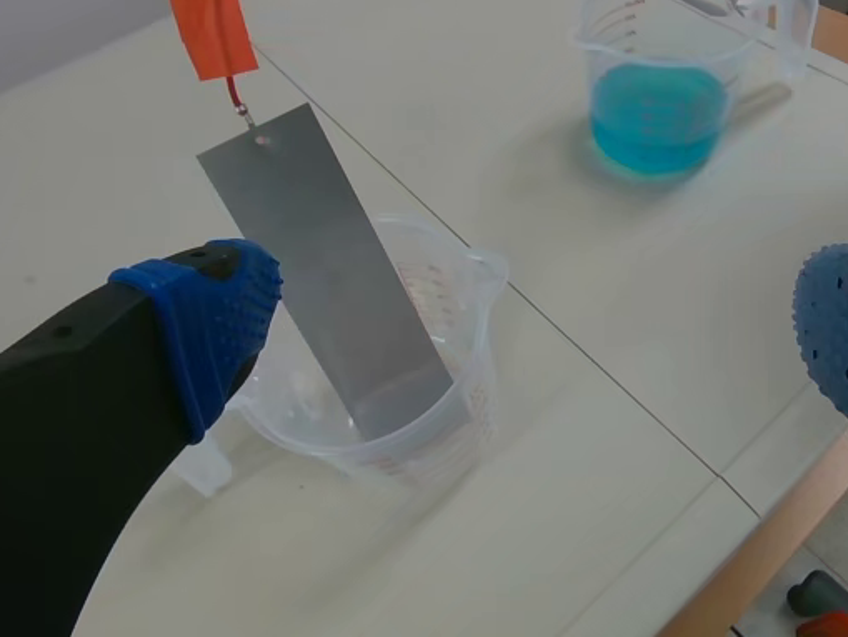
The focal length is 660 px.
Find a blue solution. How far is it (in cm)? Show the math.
Location: (655, 115)
Edges: (592, 119), (723, 119)
Size in pixels = 723 - 592 = 131 px
Actual size ~ 7.0 cm
Depth = focal length * actual size / size in pixels = 660 * 7.0 / 131 = 35.3 cm
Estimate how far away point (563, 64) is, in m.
0.44
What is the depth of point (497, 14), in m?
0.49
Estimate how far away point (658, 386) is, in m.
0.29
